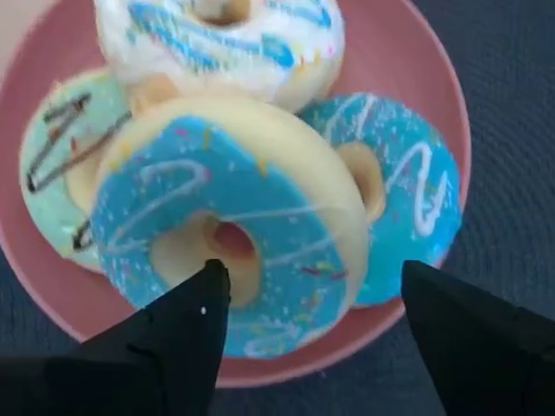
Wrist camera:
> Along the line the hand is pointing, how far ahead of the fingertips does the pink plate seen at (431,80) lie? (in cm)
7.8 cm
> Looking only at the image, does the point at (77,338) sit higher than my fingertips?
no
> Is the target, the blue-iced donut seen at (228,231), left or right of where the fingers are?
left
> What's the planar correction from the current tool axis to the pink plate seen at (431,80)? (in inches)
right 2.2 in, up 2.0 in
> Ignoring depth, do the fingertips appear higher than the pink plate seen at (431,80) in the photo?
no
